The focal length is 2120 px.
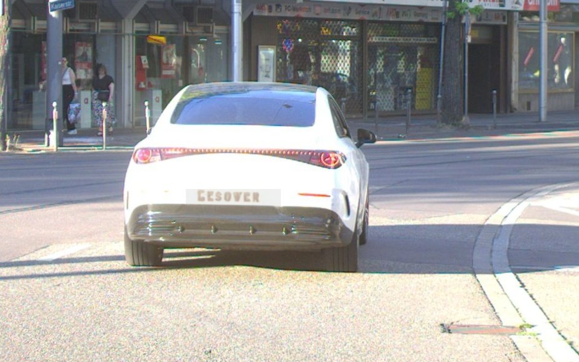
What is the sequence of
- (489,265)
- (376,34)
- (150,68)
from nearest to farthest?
(489,265) < (150,68) < (376,34)

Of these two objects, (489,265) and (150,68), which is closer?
(489,265)

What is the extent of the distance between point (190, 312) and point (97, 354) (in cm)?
226

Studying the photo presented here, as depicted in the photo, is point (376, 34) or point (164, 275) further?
point (376, 34)

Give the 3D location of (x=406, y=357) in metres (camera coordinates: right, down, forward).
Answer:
(0.65, 0.98, 11.81)

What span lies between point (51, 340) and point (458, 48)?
5206 centimetres

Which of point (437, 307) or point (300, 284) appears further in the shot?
point (300, 284)

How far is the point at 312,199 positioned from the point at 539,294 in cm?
187

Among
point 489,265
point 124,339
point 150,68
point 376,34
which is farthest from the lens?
point 376,34

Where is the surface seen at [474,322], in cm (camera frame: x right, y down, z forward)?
(119, 90, 1369)

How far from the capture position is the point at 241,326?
13.2m

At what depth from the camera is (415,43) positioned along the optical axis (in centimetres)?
6210

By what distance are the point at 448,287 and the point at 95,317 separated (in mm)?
3347

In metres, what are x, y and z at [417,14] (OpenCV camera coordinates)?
(3.72, -4.80, 61.33)

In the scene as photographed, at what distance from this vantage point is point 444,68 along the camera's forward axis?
209 ft

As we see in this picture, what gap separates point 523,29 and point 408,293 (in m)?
52.2

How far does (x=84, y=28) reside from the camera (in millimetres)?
49057

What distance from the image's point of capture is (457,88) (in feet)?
210

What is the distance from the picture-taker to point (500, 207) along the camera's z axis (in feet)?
82.8

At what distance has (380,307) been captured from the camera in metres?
14.4

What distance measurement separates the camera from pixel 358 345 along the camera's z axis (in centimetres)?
1237

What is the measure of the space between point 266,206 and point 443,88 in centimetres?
4890

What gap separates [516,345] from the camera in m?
12.6
